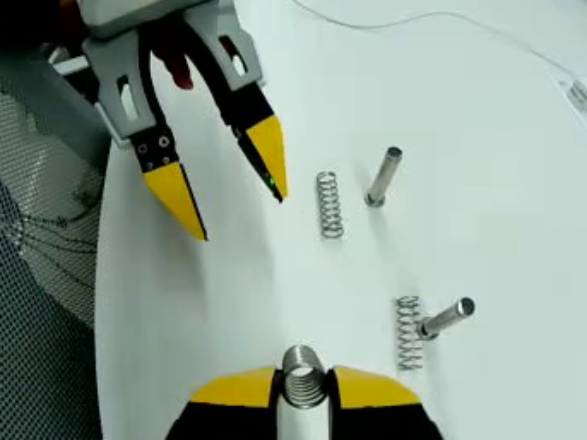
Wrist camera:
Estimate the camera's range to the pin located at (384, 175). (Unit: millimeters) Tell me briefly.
249 mm.
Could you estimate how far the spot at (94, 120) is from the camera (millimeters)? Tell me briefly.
That's 292 mm.
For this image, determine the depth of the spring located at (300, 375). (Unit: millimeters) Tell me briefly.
About 121 mm.
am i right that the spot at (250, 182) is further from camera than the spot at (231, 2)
yep
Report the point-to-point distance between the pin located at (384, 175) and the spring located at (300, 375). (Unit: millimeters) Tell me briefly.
Roughly 167 mm in a straight line.
